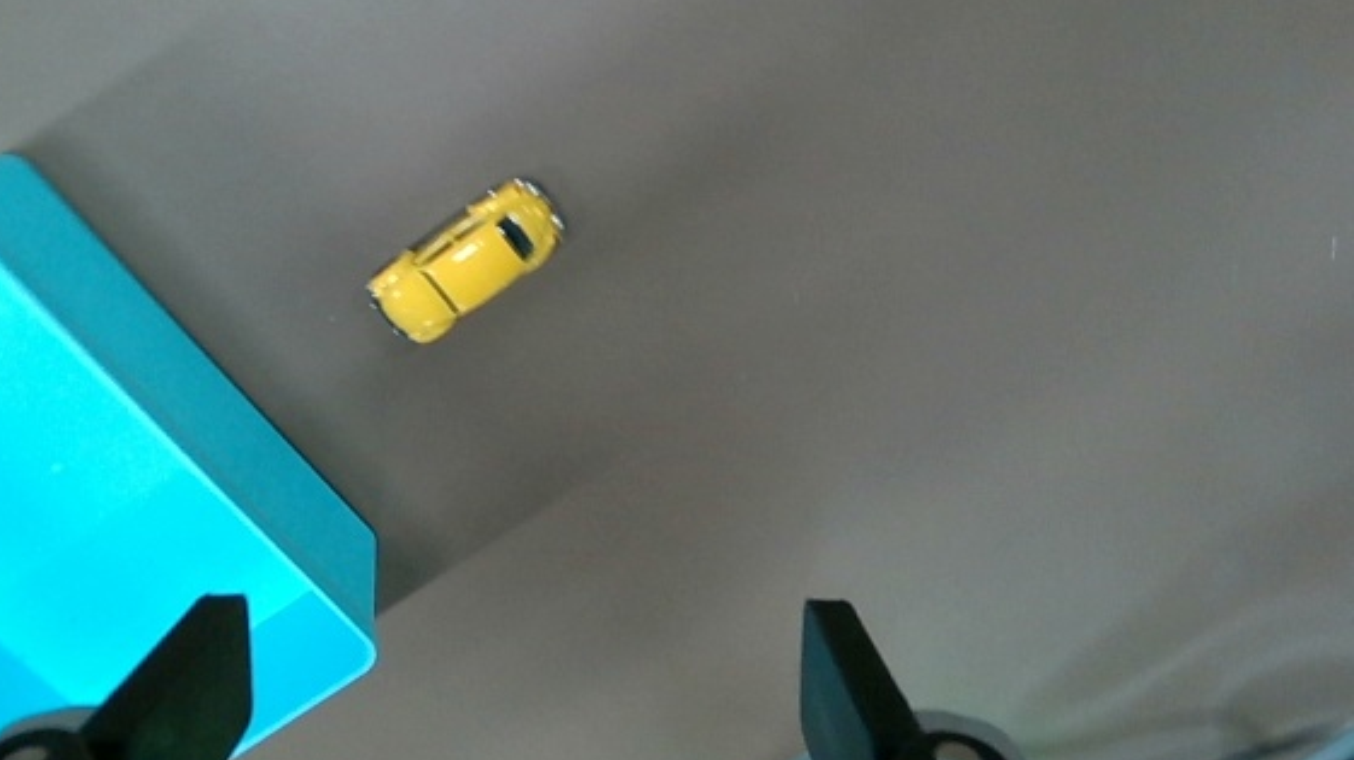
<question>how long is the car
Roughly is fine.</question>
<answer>about 11 centimetres</answer>
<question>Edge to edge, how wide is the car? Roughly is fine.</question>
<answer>about 4 centimetres</answer>
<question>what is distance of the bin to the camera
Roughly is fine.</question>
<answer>about 51 centimetres</answer>
